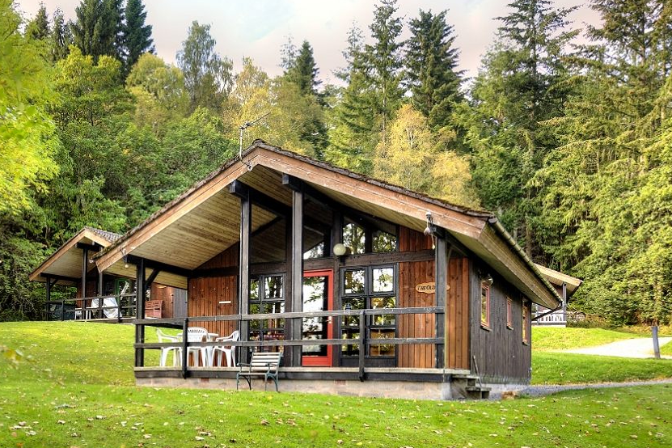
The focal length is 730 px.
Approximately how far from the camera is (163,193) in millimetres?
41609

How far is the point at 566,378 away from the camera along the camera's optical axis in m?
22.2

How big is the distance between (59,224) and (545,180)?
29.1m

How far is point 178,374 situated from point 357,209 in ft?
15.7

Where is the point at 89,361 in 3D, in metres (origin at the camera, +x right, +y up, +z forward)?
(-6.06, -3.39, 17.96)

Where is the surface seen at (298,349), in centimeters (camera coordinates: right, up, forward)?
(-68, -230, 1339)

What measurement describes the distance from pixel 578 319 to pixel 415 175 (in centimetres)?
1226

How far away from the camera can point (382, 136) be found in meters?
47.4

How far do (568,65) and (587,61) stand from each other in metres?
2.42

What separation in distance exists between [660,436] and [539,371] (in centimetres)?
1219

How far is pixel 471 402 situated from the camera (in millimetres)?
12103

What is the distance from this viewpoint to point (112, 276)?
3300cm

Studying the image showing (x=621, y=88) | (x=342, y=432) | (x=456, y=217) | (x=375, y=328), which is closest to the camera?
(x=342, y=432)

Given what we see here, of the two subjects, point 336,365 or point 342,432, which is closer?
point 342,432

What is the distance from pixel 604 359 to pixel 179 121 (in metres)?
35.4

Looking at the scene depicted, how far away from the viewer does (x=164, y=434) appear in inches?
344

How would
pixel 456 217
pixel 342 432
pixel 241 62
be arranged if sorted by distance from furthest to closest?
pixel 241 62
pixel 456 217
pixel 342 432

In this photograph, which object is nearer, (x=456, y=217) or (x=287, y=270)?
(x=456, y=217)

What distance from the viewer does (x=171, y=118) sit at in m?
52.6

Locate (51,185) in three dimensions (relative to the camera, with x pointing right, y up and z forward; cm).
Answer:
(-1439, 194, 3687)

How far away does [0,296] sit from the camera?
110 feet

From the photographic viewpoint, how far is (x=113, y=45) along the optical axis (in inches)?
2334

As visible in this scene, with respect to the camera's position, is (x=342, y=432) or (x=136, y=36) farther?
(x=136, y=36)
